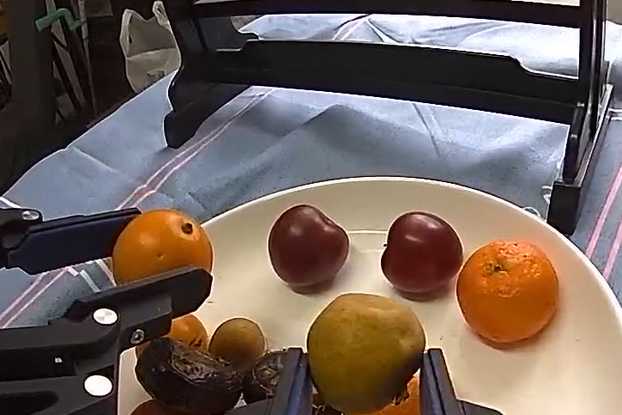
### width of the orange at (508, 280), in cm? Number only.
4.4

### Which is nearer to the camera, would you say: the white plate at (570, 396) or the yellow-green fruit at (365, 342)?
yellow-green fruit

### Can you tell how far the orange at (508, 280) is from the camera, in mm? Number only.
215

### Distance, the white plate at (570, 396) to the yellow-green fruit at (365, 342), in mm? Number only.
131

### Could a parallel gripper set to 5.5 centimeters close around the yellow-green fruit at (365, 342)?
yes

